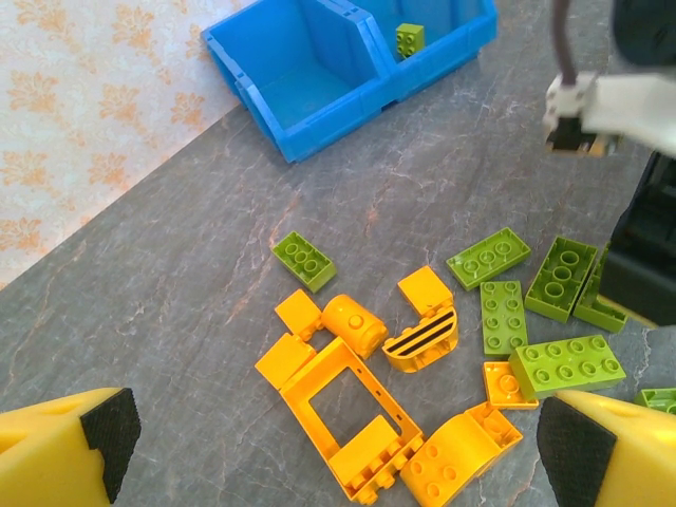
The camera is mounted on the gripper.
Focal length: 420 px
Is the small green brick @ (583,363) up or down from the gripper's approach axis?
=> down
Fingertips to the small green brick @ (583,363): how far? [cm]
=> about 24.8 centimeters
